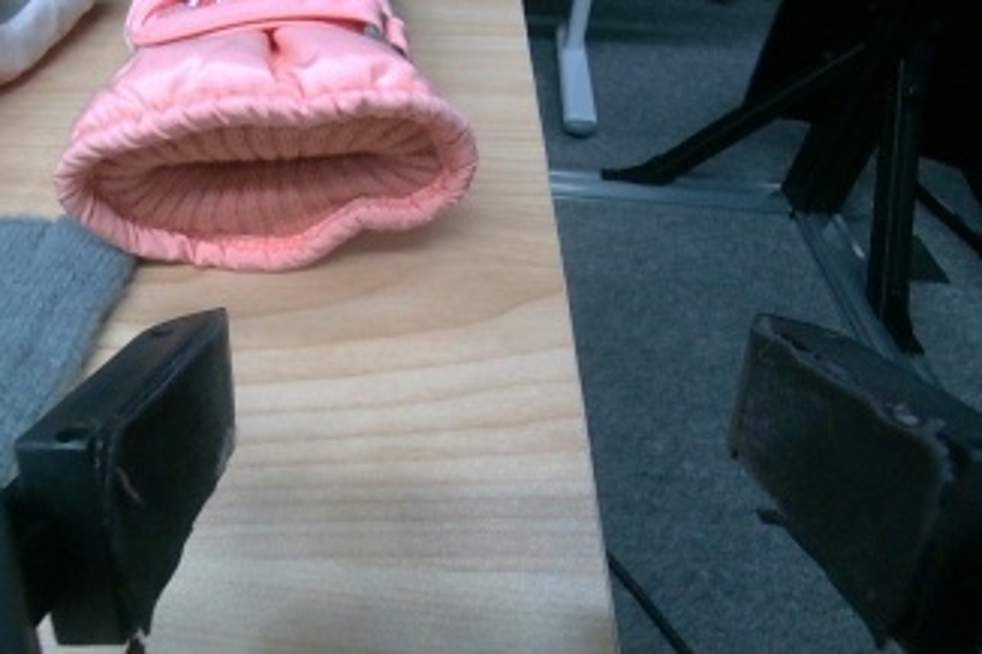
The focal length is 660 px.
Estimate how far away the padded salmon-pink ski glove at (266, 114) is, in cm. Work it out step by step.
Physical size ≈ 8.6 cm
Opposite edges: (82, 114), (459, 114)
Size in the image = 459 - 82 = 377 px
Depth = focal length · physical size / size in the image = 660 · 8.6 / 377 = 15.1 cm
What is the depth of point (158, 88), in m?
0.14
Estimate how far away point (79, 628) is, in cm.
6.6
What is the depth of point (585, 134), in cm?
138.5
